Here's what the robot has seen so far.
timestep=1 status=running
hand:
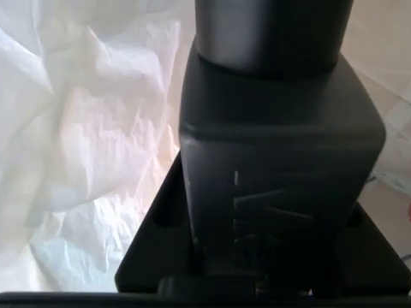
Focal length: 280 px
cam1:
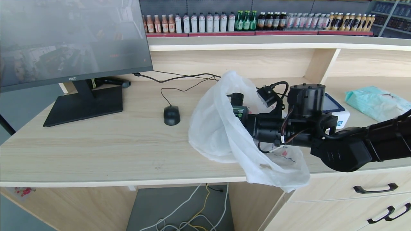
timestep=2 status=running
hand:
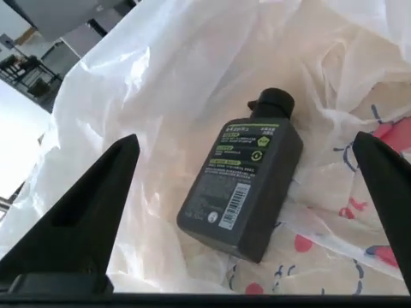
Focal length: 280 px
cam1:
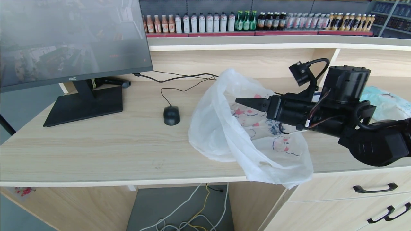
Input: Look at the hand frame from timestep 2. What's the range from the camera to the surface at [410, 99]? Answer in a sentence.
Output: The z-distance from the camera to the surface at [410, 99] is 8.6 inches.
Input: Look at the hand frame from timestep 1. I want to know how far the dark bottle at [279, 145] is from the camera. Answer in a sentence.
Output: Measured from the camera, the dark bottle at [279, 145] is 1.9 inches away.
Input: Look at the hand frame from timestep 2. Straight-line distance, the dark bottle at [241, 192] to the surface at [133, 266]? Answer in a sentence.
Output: As the crow flies, the dark bottle at [241, 192] to the surface at [133, 266] is 4.4 inches.
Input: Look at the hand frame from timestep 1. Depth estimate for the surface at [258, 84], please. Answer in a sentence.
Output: The depth at the surface at [258, 84] is 2.1 inches.
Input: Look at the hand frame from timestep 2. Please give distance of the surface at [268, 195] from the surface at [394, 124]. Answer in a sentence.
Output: Going straight from the surface at [268, 195] to the surface at [394, 124] covers 4.7 inches.
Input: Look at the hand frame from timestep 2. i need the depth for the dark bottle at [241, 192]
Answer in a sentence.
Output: In camera coordinates, the dark bottle at [241, 192] has a depth of 8.6 inches.
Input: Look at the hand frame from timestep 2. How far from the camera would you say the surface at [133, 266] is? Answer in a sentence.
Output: In camera coordinates, the surface at [133, 266] has a depth of 9.4 inches.
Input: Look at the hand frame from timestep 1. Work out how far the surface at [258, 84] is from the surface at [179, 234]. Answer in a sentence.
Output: The distance from the surface at [258, 84] to the surface at [179, 234] is 1.8 inches.
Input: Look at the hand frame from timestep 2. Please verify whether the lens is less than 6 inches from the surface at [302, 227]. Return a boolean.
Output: False
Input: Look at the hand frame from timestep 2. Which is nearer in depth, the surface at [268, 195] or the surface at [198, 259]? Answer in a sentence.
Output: Of the surface at [268, 195] and the surface at [198, 259], the camera is closer to the surface at [268, 195].
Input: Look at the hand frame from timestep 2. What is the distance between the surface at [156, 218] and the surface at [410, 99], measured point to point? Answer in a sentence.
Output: distance from the surface at [156, 218] to the surface at [410, 99] is roughly 9.4 inches
